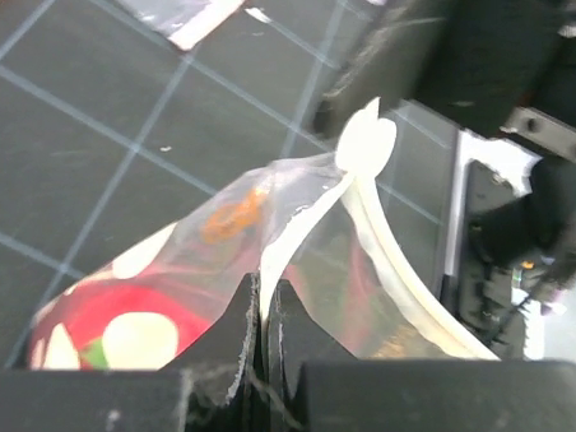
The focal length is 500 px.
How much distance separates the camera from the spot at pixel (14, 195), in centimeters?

Its depth is about 30.6 centimetres.

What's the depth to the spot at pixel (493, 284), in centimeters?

48.4 centimetres from the camera.

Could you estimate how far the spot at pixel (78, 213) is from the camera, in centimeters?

32.2 centimetres from the camera.

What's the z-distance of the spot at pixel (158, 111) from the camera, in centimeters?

I'd estimate 38.5 centimetres.

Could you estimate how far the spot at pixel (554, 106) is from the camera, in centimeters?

Depth: 18.6 centimetres.

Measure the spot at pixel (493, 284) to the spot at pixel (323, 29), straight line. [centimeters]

Best guess: 31.1 centimetres.

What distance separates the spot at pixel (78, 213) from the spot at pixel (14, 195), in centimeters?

roughly 3.9 centimetres

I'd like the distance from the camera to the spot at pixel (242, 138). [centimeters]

Somewhere near 41.7 centimetres.

